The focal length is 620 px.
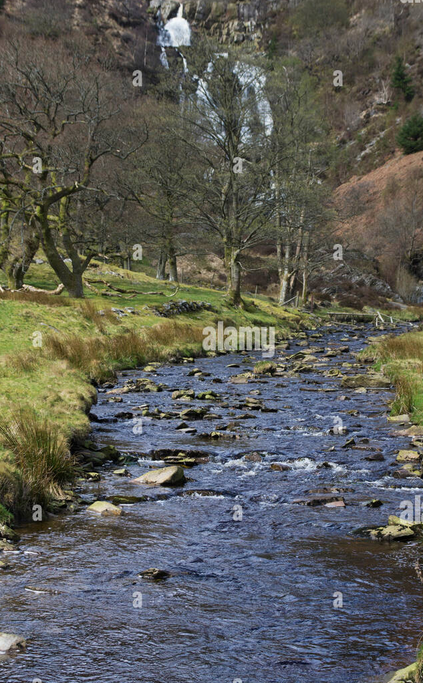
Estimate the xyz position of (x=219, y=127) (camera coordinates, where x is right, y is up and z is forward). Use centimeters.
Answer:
(46, 1171, 3455)

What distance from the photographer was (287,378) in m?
18.5

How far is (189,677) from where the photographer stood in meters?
4.33

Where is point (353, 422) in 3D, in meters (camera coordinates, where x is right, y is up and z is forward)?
(2.90, -1.66, 12.47)

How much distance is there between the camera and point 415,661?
430 centimetres

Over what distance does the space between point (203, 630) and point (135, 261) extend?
5514cm

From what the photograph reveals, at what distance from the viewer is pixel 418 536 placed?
6793 mm

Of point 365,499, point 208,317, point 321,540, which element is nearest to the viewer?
point 321,540

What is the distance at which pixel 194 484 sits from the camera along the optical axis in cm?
892

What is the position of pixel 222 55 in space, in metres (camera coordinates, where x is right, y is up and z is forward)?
(0.59, 15.03, 33.30)

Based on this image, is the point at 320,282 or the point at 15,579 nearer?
the point at 15,579

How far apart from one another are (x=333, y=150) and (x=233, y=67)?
17.4 meters

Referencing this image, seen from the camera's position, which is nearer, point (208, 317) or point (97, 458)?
point (97, 458)

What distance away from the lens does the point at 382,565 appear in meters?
6.12

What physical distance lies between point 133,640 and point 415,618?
7.79 feet

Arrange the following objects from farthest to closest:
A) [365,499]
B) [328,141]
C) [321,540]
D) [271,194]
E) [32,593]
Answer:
[328,141]
[271,194]
[365,499]
[321,540]
[32,593]

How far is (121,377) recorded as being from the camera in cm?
1804

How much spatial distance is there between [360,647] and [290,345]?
24239mm

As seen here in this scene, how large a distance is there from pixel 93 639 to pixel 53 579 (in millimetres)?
1155

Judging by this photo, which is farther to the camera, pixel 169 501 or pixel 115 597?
pixel 169 501

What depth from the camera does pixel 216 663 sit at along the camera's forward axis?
449 centimetres

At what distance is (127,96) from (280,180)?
29.1 metres

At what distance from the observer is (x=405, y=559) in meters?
6.25
